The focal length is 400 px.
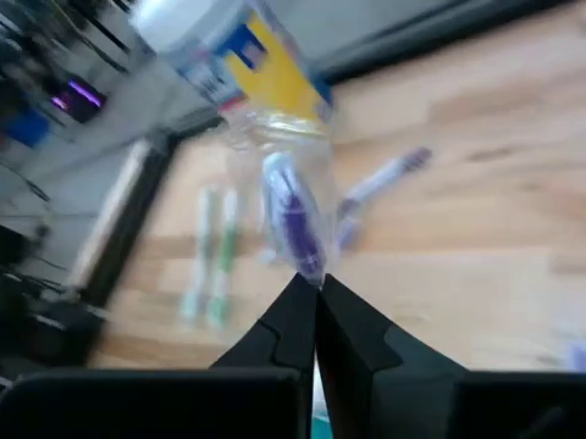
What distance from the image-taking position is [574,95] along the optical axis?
29.9cm

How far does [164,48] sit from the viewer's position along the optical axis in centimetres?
34.3

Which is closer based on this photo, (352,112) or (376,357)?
(376,357)

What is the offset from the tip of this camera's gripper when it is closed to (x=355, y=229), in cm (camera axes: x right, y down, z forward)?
(4.9, -1.0, 24.6)

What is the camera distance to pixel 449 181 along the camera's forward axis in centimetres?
32.5

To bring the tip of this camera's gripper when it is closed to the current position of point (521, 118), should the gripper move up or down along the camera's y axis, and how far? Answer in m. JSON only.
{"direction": "up", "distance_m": 0.097}

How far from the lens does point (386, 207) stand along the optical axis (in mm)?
349

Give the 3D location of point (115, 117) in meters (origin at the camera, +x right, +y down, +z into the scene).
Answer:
(-1.867, -1.070, 4.096)

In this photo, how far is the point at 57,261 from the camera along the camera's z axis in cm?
309.2

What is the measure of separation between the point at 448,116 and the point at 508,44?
83 mm

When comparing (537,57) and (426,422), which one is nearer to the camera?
(426,422)

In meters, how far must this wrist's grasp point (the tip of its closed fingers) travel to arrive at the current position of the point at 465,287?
0.202

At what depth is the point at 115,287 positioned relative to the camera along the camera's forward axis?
56.4 cm

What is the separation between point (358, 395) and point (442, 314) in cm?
23.0

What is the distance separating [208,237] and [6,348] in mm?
274

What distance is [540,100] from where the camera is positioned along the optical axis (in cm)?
31.4

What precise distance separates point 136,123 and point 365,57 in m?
3.586

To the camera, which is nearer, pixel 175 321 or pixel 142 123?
pixel 175 321

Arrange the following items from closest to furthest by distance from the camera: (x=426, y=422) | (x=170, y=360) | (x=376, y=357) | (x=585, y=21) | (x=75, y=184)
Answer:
(x=426, y=422)
(x=376, y=357)
(x=585, y=21)
(x=170, y=360)
(x=75, y=184)

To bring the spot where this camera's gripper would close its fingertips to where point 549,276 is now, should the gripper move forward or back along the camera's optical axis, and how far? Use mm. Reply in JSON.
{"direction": "forward", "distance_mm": 139}

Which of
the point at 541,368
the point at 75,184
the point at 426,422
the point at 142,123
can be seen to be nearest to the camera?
the point at 426,422

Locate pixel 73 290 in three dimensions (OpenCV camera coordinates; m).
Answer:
(-0.350, 0.114, 0.618)

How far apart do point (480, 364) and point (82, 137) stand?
5068 mm

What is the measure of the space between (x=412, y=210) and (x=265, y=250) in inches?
6.14

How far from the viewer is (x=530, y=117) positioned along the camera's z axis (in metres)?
0.311

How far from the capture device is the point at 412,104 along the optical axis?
39.5 cm

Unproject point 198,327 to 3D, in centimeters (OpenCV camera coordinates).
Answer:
(-10.1, 11.4, 41.7)
